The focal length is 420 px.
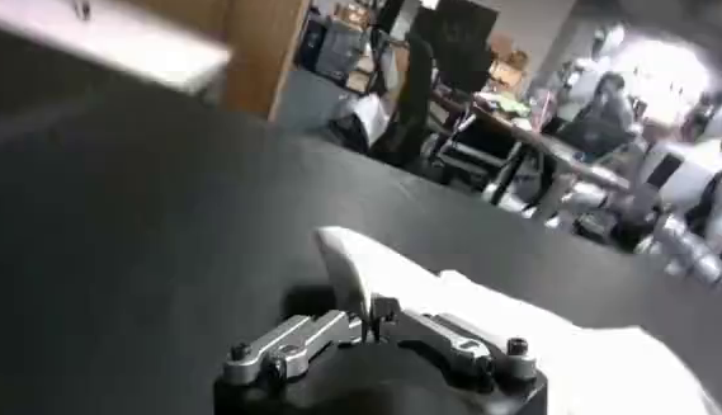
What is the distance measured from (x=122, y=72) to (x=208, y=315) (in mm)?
435

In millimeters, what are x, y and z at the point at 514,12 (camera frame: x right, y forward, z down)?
(2290, 6277, -2918)

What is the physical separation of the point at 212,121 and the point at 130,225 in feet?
0.847

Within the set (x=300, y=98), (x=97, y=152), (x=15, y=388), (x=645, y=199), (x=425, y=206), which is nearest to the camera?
(x=15, y=388)

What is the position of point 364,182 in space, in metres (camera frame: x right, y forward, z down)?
(0.004, 0.518, -0.031)

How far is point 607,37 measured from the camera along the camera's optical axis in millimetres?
2908

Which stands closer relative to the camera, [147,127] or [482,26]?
[147,127]

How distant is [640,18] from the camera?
590.5cm

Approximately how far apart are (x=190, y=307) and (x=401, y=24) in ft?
10.915

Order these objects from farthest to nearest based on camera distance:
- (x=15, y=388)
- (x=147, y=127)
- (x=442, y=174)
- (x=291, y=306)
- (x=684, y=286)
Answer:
(x=442, y=174) → (x=684, y=286) → (x=147, y=127) → (x=291, y=306) → (x=15, y=388)

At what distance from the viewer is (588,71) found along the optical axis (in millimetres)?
2852

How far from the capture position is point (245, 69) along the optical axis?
110.8 cm

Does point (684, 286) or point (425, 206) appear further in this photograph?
point (684, 286)

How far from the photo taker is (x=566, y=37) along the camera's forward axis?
6239 millimetres

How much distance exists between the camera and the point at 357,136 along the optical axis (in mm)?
3693

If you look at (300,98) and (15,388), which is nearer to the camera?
(15,388)

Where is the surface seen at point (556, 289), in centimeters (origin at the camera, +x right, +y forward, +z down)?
(20.8, 45.4, 8.8)

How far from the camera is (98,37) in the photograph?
2.175ft

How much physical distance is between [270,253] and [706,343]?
1.640 feet

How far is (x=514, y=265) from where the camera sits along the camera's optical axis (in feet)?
1.544

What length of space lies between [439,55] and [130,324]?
2.388 meters

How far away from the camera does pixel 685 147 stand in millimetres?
1863

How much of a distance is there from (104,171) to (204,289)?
14.6cm
